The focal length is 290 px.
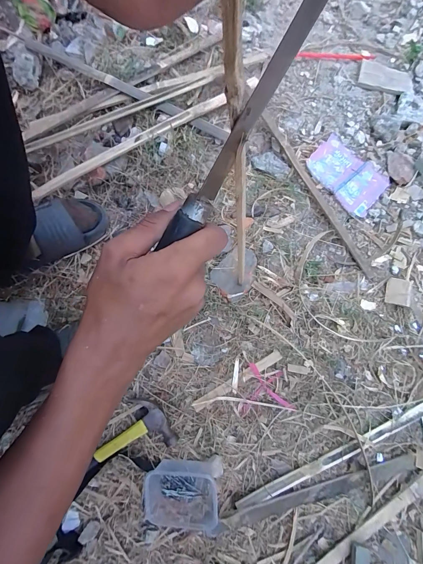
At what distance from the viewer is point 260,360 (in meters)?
0.495

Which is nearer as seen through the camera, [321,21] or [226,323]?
[226,323]

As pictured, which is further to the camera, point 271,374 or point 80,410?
point 271,374

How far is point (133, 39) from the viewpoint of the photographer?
639 mm

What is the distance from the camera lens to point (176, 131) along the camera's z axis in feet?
1.896

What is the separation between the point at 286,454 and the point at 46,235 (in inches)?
21.54

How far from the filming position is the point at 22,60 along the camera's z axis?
60.6cm

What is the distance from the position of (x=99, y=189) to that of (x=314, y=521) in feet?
2.311

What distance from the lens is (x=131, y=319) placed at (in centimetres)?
20.3

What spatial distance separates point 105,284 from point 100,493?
44.8cm

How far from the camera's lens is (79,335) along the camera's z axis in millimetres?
205

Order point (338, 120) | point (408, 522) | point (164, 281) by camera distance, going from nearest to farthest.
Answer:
point (164, 281), point (408, 522), point (338, 120)

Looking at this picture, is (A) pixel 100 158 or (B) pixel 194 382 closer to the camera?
(B) pixel 194 382

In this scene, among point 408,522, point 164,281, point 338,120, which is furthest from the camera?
point 338,120

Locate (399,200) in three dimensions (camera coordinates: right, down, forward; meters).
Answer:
(0.374, -0.162, 0.577)

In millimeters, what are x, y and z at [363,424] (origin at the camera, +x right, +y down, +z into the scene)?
(253, 237, 483)

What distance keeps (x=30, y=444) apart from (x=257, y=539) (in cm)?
42.2

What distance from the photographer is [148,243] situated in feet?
0.679

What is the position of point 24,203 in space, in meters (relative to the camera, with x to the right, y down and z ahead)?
(-0.293, -0.124, 0.456)

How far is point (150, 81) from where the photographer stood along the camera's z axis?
605 mm

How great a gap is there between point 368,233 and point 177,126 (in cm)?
43.0

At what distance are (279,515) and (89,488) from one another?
305 millimetres

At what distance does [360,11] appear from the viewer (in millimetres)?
639
